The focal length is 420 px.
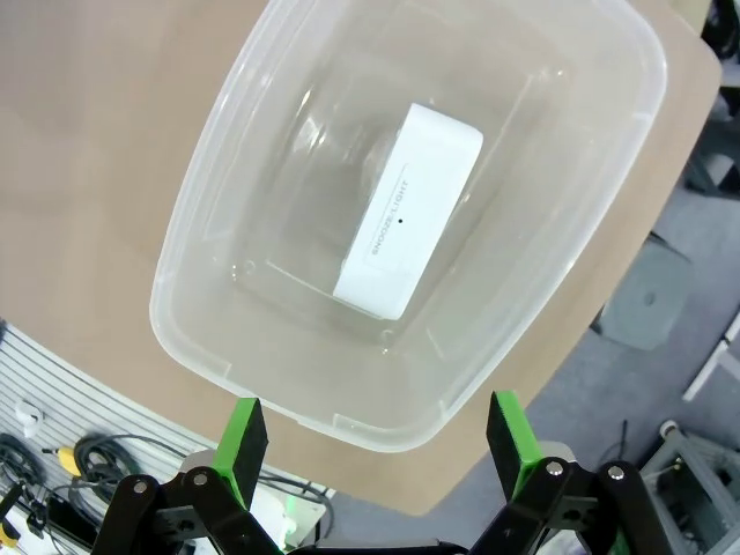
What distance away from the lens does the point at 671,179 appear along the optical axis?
30.1 cm

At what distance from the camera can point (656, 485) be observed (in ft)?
5.178

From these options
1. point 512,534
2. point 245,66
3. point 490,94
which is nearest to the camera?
point 512,534

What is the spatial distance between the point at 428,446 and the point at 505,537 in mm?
353

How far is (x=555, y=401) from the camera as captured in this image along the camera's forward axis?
1.535m

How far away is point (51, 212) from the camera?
32.0cm

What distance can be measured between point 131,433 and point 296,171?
1.863 feet

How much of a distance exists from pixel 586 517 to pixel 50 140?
453 mm

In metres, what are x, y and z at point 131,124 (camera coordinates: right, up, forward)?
(-0.199, 0.135, 0.292)

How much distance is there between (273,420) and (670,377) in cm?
181.4

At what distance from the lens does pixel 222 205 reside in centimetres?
27.1

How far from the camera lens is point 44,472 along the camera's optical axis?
2.213ft

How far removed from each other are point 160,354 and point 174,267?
18.4cm

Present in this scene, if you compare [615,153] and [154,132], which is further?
[154,132]

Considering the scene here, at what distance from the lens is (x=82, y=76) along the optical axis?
27.2 centimetres

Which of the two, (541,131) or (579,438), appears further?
(579,438)

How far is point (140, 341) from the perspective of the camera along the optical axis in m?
0.370

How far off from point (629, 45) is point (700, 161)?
49.69 inches

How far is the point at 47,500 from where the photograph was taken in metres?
0.676

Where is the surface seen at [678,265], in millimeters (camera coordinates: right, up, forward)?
(767, 55, 858)

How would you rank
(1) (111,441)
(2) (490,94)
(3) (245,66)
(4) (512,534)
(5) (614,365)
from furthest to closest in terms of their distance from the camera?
(5) (614,365)
(1) (111,441)
(2) (490,94)
(3) (245,66)
(4) (512,534)

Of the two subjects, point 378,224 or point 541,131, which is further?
point 541,131

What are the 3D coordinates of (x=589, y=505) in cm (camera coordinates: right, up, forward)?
(5.4, -5.4, 8.5)
